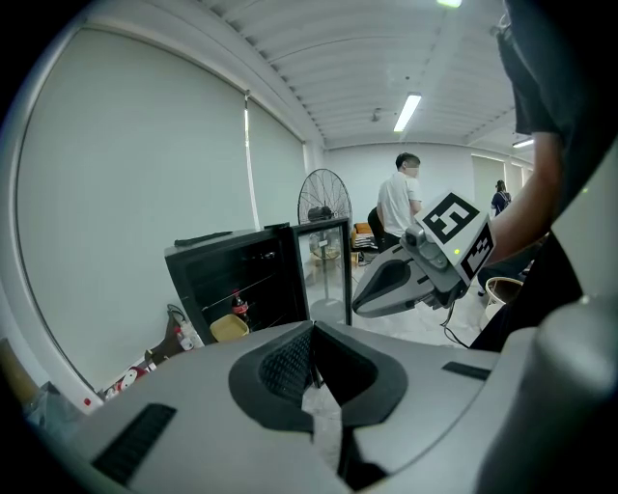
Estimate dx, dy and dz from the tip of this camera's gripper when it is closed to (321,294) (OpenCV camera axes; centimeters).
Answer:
(4.4, 18.8, 62.1)

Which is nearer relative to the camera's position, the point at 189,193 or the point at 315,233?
the point at 315,233

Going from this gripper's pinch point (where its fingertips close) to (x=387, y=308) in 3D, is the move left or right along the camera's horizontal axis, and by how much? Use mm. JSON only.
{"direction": "right", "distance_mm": 85}

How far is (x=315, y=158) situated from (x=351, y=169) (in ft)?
3.627

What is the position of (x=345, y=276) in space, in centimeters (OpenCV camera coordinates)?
(20.2, 16.8, 83.9)

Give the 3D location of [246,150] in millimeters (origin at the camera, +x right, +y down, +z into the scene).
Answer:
(-734, -1112, 1405)

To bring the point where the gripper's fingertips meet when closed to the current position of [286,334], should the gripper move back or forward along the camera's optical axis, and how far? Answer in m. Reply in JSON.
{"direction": "back", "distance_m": 0.026}

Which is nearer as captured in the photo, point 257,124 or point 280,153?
point 257,124

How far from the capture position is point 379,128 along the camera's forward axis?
2.673 metres

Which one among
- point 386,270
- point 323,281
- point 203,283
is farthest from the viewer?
point 323,281

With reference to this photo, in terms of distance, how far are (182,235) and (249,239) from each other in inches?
32.45

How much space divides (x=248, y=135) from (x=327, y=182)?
1166 millimetres

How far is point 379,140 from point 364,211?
6.228 ft

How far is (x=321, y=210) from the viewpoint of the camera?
132.4cm

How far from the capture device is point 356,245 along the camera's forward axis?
3.197 metres

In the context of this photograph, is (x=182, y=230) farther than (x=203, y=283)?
Yes

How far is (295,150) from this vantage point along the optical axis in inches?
100.57

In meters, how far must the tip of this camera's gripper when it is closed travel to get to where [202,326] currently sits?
0.417

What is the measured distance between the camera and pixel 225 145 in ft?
3.713

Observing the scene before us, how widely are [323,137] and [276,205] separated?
9.504ft

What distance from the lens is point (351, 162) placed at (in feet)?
11.484

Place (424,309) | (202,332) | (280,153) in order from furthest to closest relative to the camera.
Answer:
(280,153), (424,309), (202,332)

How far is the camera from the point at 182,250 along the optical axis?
31.5 cm

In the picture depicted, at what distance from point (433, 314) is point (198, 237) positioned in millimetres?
2060

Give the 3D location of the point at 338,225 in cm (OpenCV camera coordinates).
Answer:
(14.0, -11.7, 73.0)

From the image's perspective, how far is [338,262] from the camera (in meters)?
0.808

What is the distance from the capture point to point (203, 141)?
0.908 m
